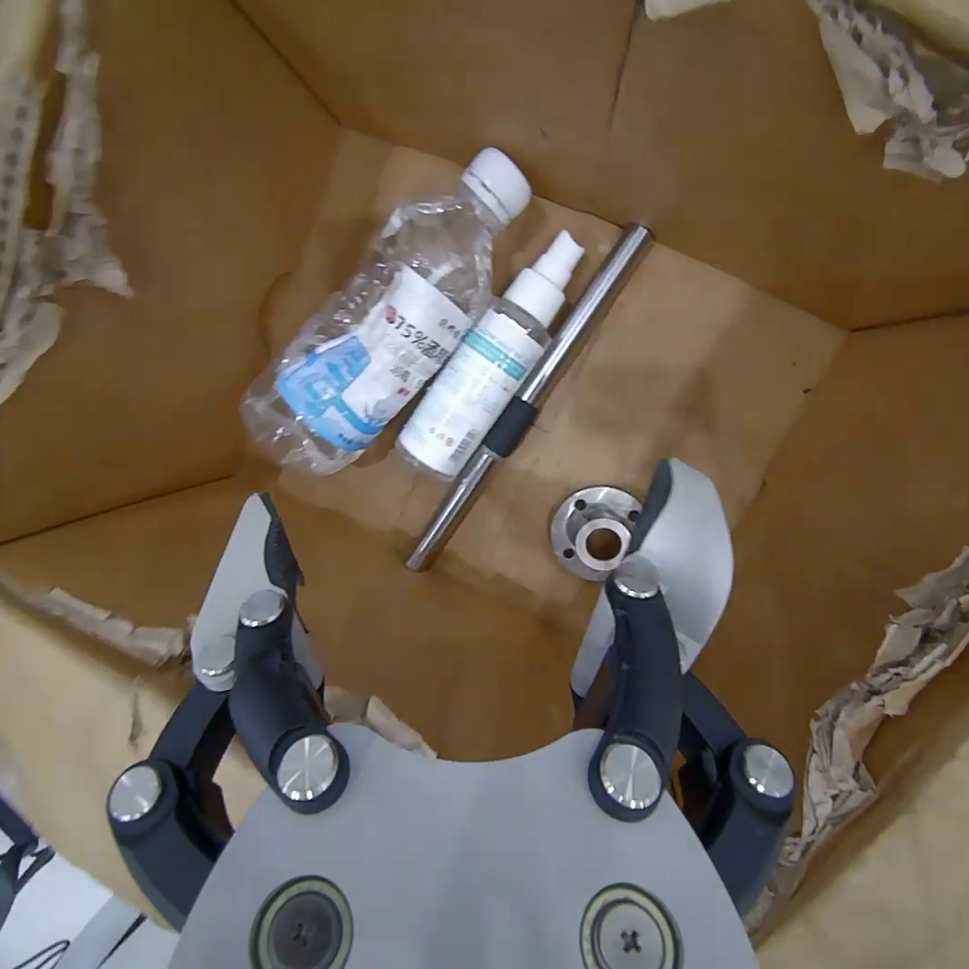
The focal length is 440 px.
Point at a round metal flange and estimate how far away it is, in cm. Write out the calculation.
Location: (594, 519)
Edge pixels: (578, 575), (605, 485)
Size in pixels = √((605 - 578)² + (575 - 485)²) = 94 px
Physical size ≈ 5.7 cm
Depth = focal length × physical size / size in pixels = 440 × 5.7 / 94 = 26.7 cm
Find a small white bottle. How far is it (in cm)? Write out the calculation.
Location: (499, 351)
Edge pixels: (419, 466), (576, 241)
Size in pixels = √((576 - 419)² + (466 - 241)²) = 274 px
Physical size ≈ 14.8 cm
Depth = focal length × physical size / size in pixels = 440 × 14.8 / 274 = 23.8 cm
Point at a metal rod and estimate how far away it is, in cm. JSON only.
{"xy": [594, 304], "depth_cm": 23.6}
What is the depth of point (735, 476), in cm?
25.1
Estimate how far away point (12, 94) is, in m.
0.123
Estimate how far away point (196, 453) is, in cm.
26.0
